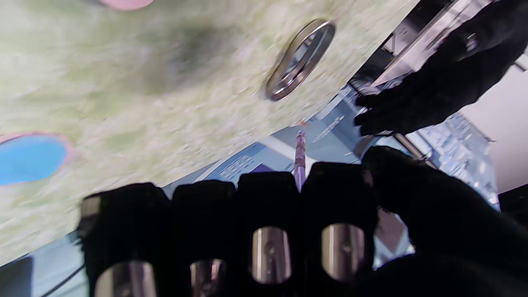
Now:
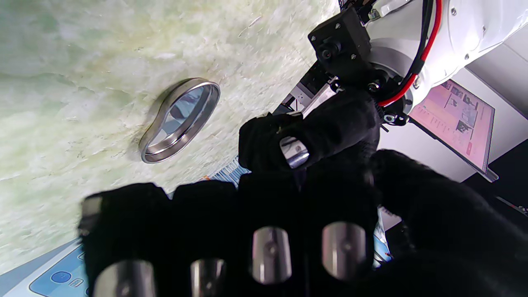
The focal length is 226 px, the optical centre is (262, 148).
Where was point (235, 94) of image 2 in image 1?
[344, 32]
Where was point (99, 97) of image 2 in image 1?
[254, 43]
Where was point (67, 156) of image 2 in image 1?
[228, 92]
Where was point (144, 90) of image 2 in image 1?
[281, 34]
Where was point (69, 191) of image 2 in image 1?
[222, 121]
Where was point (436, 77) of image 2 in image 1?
out of view
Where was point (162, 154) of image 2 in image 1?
[281, 94]
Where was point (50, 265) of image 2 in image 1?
[203, 177]
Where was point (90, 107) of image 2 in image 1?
[247, 52]
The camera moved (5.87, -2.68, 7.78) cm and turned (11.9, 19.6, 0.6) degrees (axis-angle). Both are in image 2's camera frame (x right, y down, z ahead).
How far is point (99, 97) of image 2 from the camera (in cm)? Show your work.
Match in image 1: (254, 43)
Lens distortion: small
With the camera's turn undone = (254, 43) rotated by (-11.9, -19.6, -0.6) degrees = (175, 91)
Shift in x = 175 - 99 = 76 px
Pixels from centre = 175 - 262 = -87 px
Depth = (focal length · move right - pixels from centre · move ahead) / shift = (226 · 5.87 - (-87) · 7.78) / 76 = (1326.62 - (-676.86)) / 76 = 2003.48 / 76 = 26.4 cm
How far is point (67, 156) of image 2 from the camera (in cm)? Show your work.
Match in image 1: (228, 92)
Lens distortion: small
With the camera's turn undone = (228, 92) rotated by (-11.9, -19.6, -0.6) degrees = (143, 138)
Shift in x = 143 - 67 = 76 px
Pixels from centre = 143 - 262 = -119 px
Depth = (focal length · move right - pixels from centre · move ahead) / shift = (226 · 5.87 - (-119) · 7.78) / 76 = (1326.62 - (-925.82)) / 76 = 2252.44 / 76 = 29.6 cm
